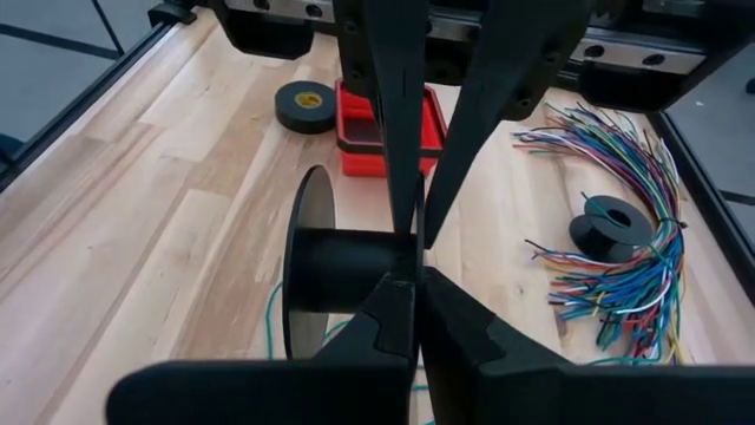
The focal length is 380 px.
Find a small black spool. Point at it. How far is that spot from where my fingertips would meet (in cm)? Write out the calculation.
Where the fingertips would meet: at (416, 279), depth: about 10.9 cm
Small black spool: at (606, 237), depth: about 37.0 cm
Ahead = object depth - fingertip depth = 37.0 - 10.9 = 26.1 cm
Right of the fingertips: about 21.1 cm
Down from the fingertips: about 0.4 cm
Straight-line distance = sqrt(ahead^2 + right^2 + down^2) = sqrt(26.1^2 + 21.1^2 + 0.4^2) = 33.6 cm
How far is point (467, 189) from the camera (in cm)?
42.3
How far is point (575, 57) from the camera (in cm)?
13.8
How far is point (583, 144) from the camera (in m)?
0.503
